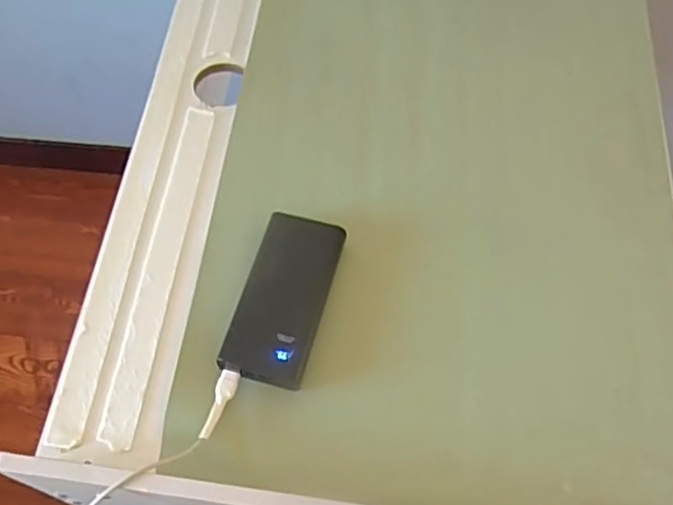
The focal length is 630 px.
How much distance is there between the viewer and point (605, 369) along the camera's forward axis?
0.507m

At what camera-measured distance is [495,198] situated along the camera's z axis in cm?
57.3

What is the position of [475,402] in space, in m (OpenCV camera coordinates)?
(0.108, 0.118, 0.499)

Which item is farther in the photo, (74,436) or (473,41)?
(473,41)

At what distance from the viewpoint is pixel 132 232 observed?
553 mm

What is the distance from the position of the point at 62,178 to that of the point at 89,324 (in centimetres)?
105.4

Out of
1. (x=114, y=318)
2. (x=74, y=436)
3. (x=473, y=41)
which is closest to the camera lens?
(x=74, y=436)

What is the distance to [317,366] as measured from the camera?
503 mm

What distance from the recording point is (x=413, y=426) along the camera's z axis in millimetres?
488

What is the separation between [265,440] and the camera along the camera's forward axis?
0.464m

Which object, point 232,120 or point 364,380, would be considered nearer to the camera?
point 364,380

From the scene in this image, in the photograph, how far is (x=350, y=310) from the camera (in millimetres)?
528

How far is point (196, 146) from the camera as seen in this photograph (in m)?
0.606

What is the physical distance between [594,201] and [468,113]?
14.7 cm

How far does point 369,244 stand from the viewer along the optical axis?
1.815 ft

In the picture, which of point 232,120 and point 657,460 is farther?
point 232,120

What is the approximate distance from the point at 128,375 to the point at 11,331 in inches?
37.60

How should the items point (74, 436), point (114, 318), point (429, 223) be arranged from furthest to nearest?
point (429, 223) > point (114, 318) > point (74, 436)

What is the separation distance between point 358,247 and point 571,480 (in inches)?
9.59

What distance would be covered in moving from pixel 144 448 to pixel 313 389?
0.450ft

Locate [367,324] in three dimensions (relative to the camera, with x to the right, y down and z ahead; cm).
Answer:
(2.5, 6.0, 52.3)

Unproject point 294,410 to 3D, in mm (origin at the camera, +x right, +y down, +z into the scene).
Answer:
(-32, 122, 482)

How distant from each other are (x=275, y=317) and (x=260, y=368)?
0.042 metres
